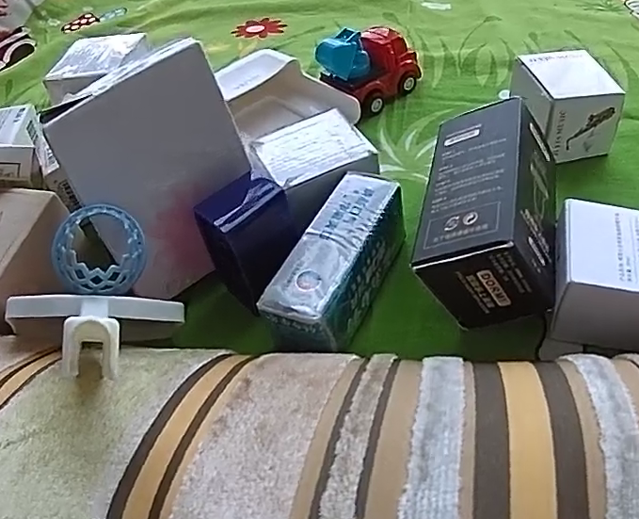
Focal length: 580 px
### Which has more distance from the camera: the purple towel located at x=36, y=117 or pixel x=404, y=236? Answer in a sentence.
There isn't a purple towel in this view.

### If I'm looking through this camera, how far away is the green cartoon cloth located at x=466, y=8? Answer in a sentence.
The distance from the camera to the green cartoon cloth located at x=466, y=8 is 38 cm.

